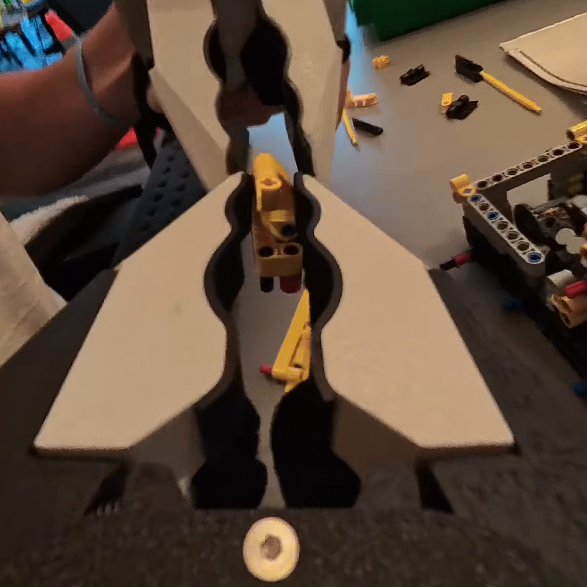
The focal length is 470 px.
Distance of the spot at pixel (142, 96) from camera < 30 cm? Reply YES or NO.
YES

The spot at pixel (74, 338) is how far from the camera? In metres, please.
about 0.081 m

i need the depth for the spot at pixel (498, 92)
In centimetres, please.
about 36.1 cm

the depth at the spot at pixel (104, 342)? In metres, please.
about 0.080 m

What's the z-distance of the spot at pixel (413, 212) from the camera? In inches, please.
about 11.9 in

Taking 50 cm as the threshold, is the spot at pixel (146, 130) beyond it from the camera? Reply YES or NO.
YES

